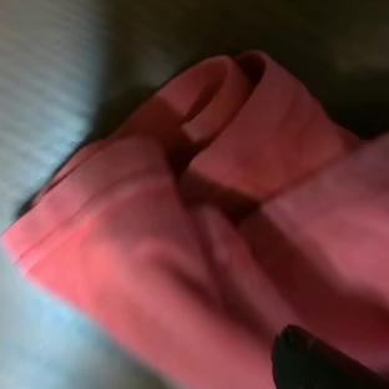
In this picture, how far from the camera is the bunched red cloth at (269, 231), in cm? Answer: 13.9
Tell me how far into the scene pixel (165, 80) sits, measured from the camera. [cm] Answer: 14.0
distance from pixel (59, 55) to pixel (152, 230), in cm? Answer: 6.9
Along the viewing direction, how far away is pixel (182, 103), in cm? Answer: 13.5
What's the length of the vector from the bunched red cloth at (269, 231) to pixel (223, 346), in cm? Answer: 4.0
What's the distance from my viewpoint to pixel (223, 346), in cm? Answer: 12.6
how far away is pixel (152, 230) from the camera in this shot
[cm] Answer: 12.1
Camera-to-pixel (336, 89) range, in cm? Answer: 14.5
